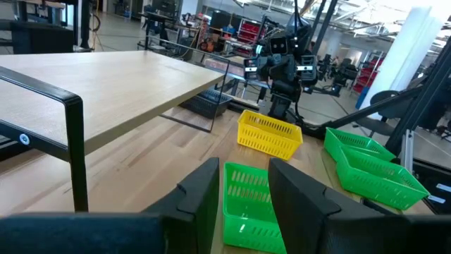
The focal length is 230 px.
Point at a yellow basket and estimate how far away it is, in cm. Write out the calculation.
Location: (268, 135)
Edges: (239, 125), (298, 145)
Size in pixels = √((298 - 239)² + (145 - 125)²) = 62 px
Physical size ≈ 13.9 cm
Depth = focal length × physical size / size in pixels = 230 × 13.9 / 62 = 51.6 cm
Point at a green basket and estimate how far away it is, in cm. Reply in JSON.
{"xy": [251, 226], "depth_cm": 25.0}
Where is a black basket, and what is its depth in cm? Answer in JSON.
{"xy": [201, 104], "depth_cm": 65.0}
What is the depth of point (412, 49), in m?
2.512
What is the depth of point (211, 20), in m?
3.257
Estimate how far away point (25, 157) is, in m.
0.323
